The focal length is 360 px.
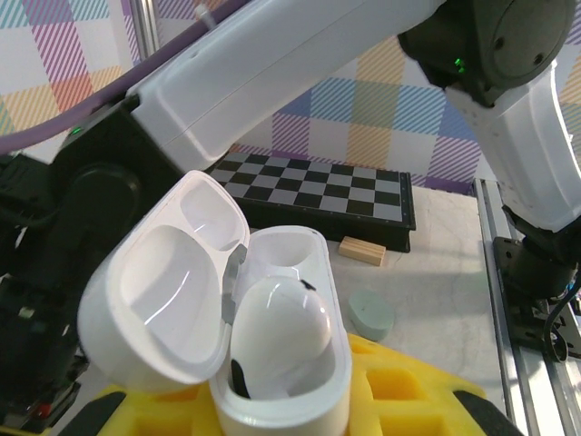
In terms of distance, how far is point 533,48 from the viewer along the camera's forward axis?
206mm

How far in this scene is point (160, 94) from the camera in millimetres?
178

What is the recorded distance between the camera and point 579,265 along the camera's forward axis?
1.244 feet

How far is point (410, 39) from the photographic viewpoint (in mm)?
253

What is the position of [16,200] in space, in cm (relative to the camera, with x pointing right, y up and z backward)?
(-14.5, 1.0, -19.0)

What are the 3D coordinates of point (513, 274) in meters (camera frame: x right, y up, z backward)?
(0.286, -0.070, -0.443)

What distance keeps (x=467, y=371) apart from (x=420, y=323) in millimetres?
67

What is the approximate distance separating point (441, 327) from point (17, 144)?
0.421m

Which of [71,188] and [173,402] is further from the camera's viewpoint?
[71,188]

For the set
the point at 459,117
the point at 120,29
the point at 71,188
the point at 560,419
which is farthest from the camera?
the point at 120,29

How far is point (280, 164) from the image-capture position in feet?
2.132

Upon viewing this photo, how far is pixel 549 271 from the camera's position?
40.4cm

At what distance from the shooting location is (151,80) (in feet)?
0.595

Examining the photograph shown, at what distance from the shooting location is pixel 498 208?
624 mm

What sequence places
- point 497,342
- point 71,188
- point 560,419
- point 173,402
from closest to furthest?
point 173,402 → point 71,188 → point 560,419 → point 497,342

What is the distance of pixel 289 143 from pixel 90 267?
65.1cm

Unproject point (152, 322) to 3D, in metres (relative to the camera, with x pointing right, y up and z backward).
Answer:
(-0.020, -0.016, -0.054)

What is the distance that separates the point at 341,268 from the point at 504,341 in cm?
20.2

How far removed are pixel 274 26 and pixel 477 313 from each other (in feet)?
1.296

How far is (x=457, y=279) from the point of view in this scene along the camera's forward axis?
0.469 metres

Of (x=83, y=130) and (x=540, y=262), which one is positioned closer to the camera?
(x=83, y=130)

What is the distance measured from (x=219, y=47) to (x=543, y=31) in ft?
0.603

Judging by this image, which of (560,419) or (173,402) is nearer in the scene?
(173,402)
